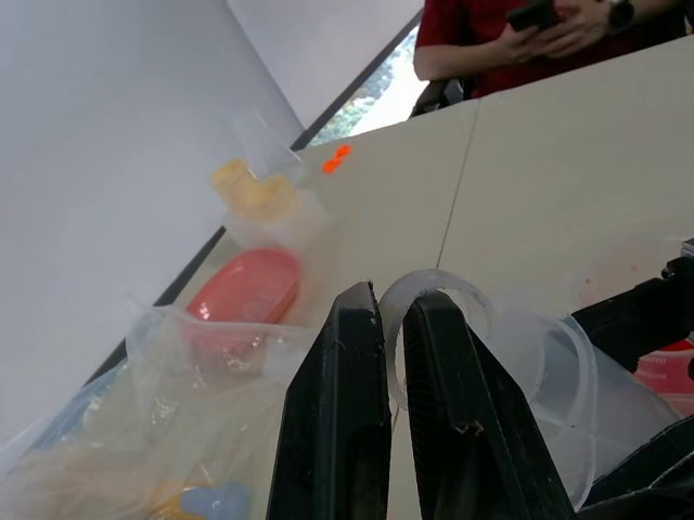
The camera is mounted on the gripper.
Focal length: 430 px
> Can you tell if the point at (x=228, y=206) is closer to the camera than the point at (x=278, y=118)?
yes
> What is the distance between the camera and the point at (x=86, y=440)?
about 375 millimetres
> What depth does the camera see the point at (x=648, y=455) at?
about 91 millimetres
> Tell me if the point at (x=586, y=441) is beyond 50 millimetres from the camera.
yes
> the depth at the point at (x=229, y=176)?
about 524 millimetres
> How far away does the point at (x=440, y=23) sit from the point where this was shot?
about 974 millimetres
